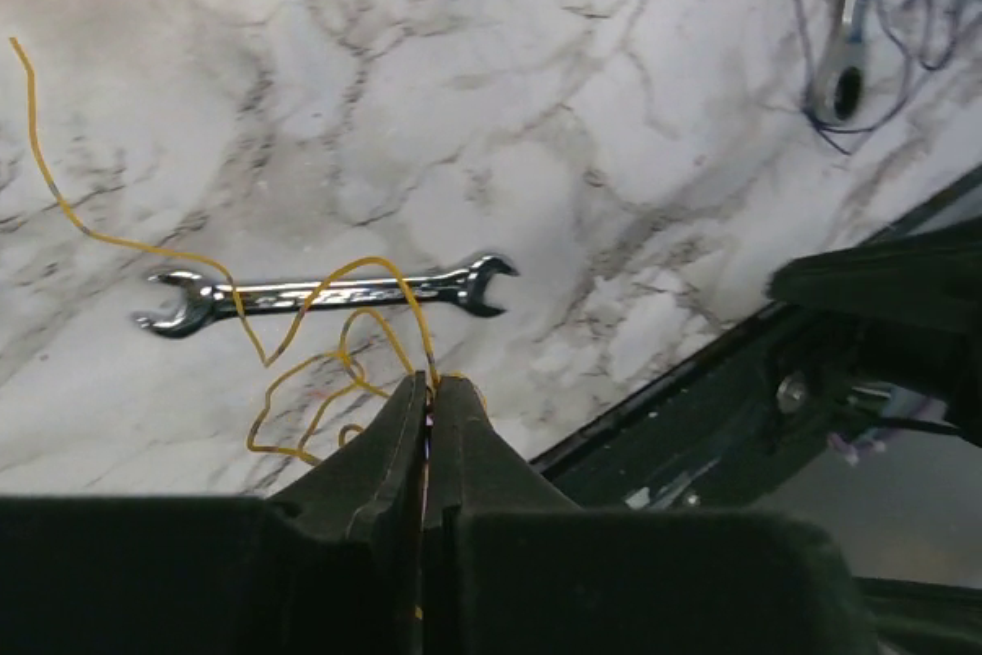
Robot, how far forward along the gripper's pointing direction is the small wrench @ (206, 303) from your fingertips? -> Approximately 6 centimeters.
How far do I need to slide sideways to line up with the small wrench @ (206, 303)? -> Left 8 centimeters.
